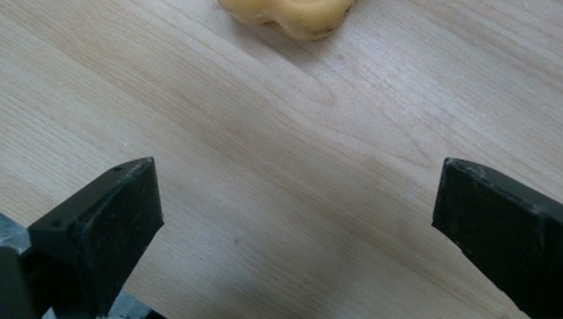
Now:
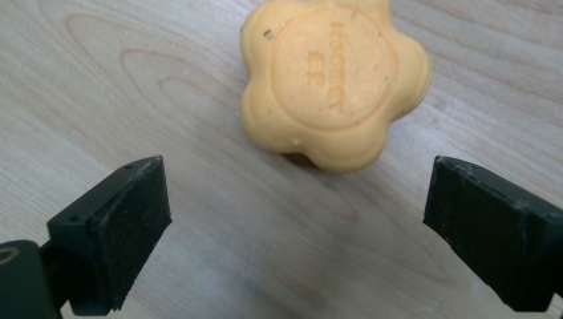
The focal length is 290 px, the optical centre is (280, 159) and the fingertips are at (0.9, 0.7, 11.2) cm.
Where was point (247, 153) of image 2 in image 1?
[220, 39]
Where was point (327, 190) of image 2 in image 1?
[304, 74]
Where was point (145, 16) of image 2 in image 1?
out of view
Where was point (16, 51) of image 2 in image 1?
out of view
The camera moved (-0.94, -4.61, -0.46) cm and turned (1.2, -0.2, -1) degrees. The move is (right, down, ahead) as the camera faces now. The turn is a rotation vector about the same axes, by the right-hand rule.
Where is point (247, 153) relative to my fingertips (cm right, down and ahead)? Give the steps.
In image 1: (220, 39)
Lens distortion: small
With the camera's turn undone = (220, 39) rotated by (-1.2, 0.2, 1) degrees = (224, 45)
Shift in y = 45 - 153 = -108 px
Pixels from centre = 45 - 159 = -114 px
Depth = (focal length * move down - pixels from centre * move ahead) / shift = (290 * (-4.61) - (-114) * (-0.46)) / (-108) = (-1336.9 - 52.44) / (-108) = -1389.34 / (-108) = 12.9 cm
Right of the camera = (x - centre x) * depth / focal length = (247 - 280) * 12.9 / 290 = -1.5 cm
Down from the camera = (y - centre y) * depth / focal length = (153 - 159) * 12.9 / 290 = -0.3 cm
Offset = (right, down, depth) - fingertips = (-1.5, -0.3, 12.9) - (0.9, 0.7, 11.2) = (-2.4, -1.0, 1.7) cm
Between the fingers? no
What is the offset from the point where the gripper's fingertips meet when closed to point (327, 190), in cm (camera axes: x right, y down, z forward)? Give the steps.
In image 1: (304, 74)
Lens distortion: small
With the camera's turn undone = (304, 74) rotated by (-1.2, 0.2, 1) degrees = (306, 81)
Shift in y = 81 - 190 = -109 px
Pixels from centre = 81 - 159 = -78 px
Depth = (focal length * move down - pixels from centre * move ahead) / shift = (290 * (-4.61) - (-78) * (-0.46)) / (-109) = (-1336.9 - 35.88) / (-109) = -1372.78 / (-109) = 12.6 cm
Right of the camera = (x - centre x) * depth / focal length = (327 - 280) * 12.6 / 290 = 2.0 cm
Down from the camera = (y - centre y) * depth / focal length = (190 - 159) * 12.6 / 290 = 1.3 cm
Offset = (right, down, depth) - fingertips = (2.0, 1.3, 12.6) - (0.9, 0.7, 11.2) = (1.1, 0.6, 1.4) cm
Between the fingers? maybe
